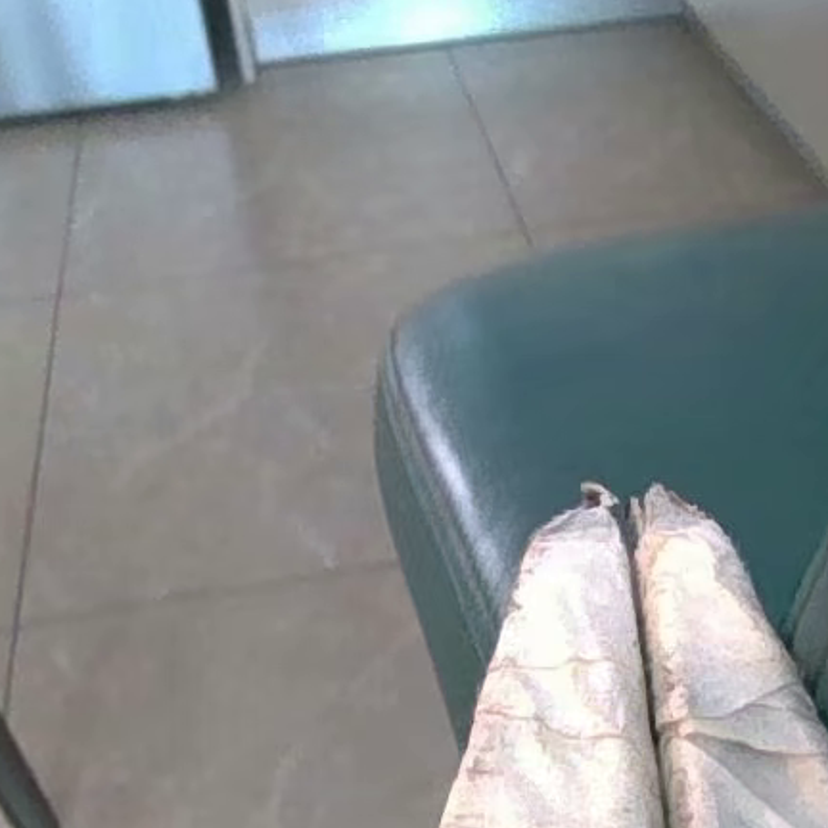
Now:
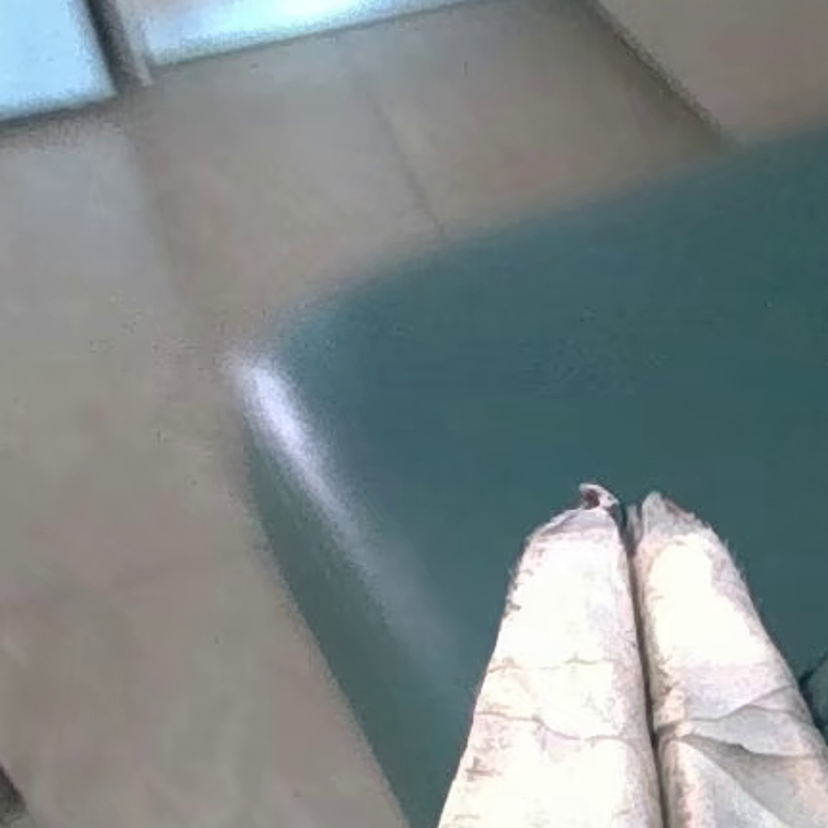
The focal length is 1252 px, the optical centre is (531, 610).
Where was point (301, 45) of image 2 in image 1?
[412, 56]
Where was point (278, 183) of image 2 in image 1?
[377, 196]
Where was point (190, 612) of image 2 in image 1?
[250, 640]
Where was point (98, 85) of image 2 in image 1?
[204, 80]
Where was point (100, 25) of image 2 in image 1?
[213, 21]
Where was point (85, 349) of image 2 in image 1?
[166, 350]
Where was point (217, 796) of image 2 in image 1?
out of view
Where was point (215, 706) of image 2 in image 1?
[267, 744]
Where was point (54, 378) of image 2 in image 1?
[132, 377]
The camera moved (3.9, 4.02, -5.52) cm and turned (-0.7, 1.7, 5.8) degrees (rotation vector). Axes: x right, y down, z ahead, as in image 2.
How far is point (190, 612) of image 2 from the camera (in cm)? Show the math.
In image 1: (250, 640)
Lens distortion: small
With the camera's turn undone = (250, 640) rotated by (0.7, -1.7, -5.8) degrees = (215, 655)
Disparity in y = 655 - 612 = 43 px
Pixels from centre = 655 - 610 = 45 px
Depth = (focal length * move down - pixels from centre * move ahead) / disparity = (1252 * 4.02 - 45 * (-5.52)) / 43 = (5033.04 - (-248.4)) / 43 = 5281.44 / 43 = 122.8 cm
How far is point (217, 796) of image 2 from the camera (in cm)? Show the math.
In image 1: out of view, so can't triangulate
Estimated depth ≈ 106.8 cm
